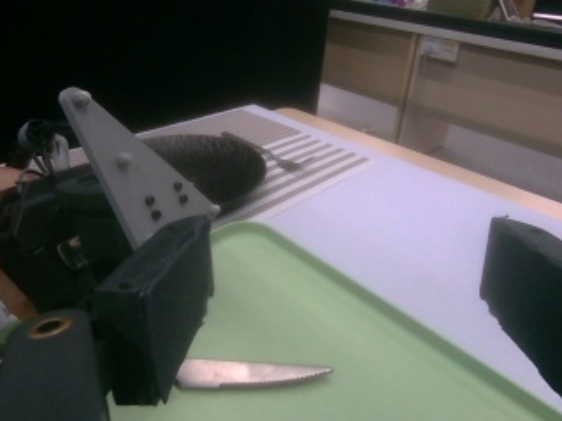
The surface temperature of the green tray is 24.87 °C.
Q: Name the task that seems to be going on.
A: Picking up or placing cutlery
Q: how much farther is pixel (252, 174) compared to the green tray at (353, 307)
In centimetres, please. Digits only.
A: 14.5
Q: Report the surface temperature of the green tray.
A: 24.87 °C
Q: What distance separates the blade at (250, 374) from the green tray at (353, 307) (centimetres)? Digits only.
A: 10.3
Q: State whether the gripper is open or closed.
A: The gripper is open.
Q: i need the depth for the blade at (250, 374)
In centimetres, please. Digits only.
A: 25.2
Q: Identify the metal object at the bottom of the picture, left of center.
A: A serrated knife
